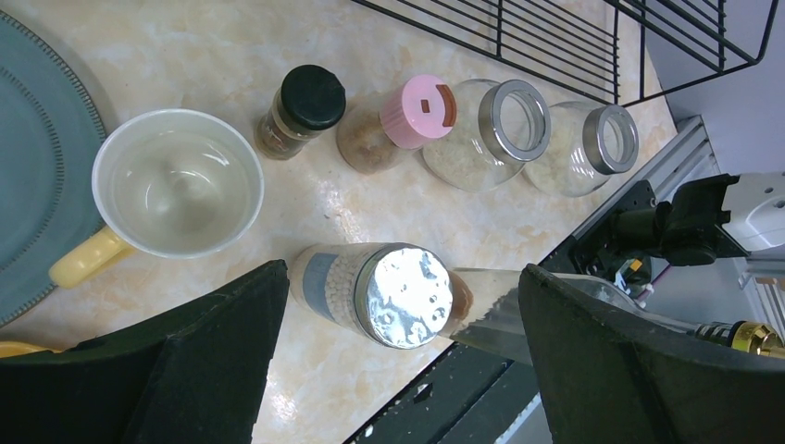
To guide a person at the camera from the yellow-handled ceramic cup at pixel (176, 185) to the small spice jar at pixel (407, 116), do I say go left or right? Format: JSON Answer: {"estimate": "right"}
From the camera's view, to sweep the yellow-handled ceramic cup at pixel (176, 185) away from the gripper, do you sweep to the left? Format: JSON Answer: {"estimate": "yes"}
